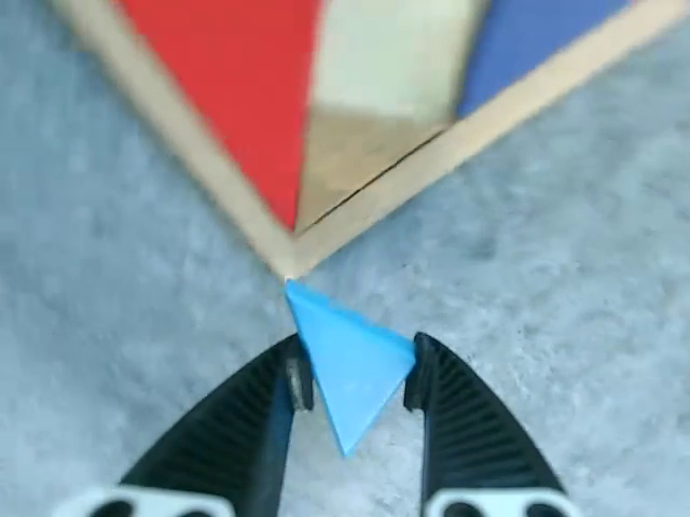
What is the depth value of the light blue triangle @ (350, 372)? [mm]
116

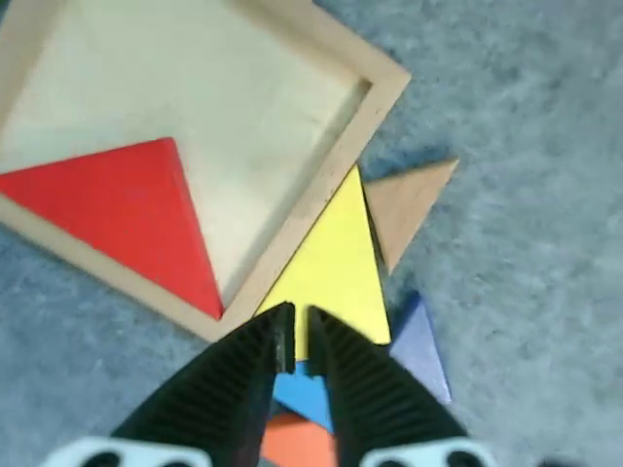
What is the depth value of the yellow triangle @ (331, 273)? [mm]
162

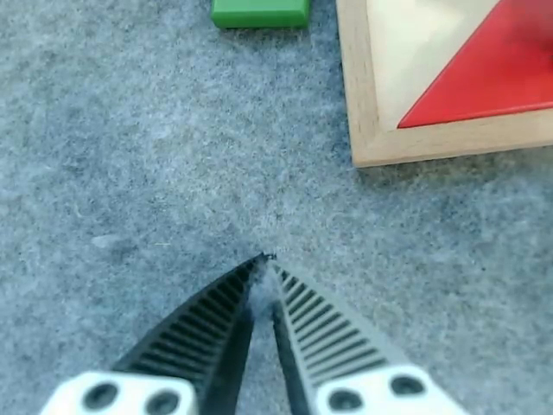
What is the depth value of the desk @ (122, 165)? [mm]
153

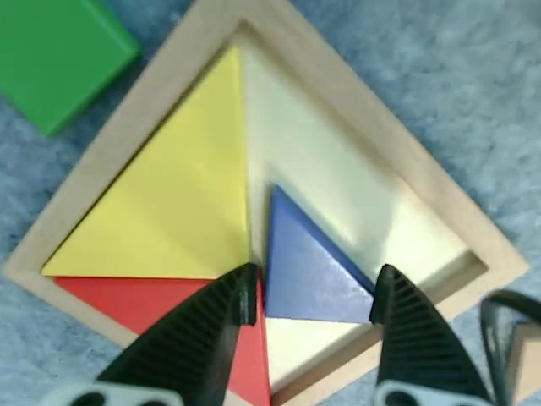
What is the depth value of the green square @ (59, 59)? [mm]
94

